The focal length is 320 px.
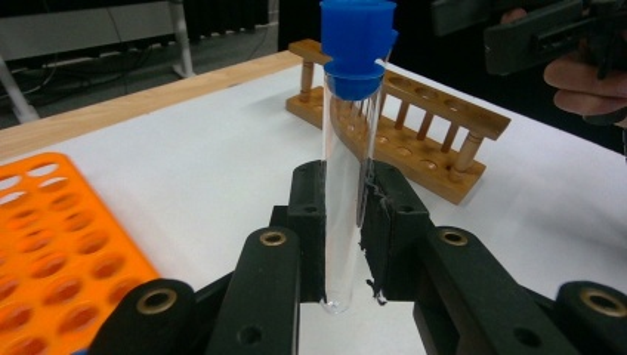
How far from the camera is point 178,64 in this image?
1.870 meters

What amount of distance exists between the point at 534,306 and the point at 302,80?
14.70 inches

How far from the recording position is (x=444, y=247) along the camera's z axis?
2.67 inches

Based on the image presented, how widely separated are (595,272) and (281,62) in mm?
524

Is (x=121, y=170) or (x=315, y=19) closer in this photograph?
(x=121, y=170)

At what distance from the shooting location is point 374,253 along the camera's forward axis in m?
0.084

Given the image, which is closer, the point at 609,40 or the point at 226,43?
the point at 609,40

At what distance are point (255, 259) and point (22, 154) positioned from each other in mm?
371

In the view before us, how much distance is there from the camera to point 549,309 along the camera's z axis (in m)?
0.061

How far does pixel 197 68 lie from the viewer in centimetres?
189.5

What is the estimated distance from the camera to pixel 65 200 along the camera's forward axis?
0.701 ft

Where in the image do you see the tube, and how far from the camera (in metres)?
(348, 200), 0.085 metres

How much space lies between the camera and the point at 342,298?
0.355 ft

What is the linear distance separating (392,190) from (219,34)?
2.547 meters

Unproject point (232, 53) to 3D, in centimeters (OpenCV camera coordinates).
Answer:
(-53.2, -81.7, 211.0)

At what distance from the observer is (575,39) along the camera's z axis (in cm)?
15.7

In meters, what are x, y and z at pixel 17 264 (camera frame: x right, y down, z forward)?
(-0.163, 0.047, 0.175)

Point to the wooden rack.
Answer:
(413, 126)

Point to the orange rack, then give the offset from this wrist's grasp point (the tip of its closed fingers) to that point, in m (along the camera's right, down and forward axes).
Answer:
[51, 237], offset (-0.167, 0.028, 0.077)

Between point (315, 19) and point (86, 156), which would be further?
point (315, 19)
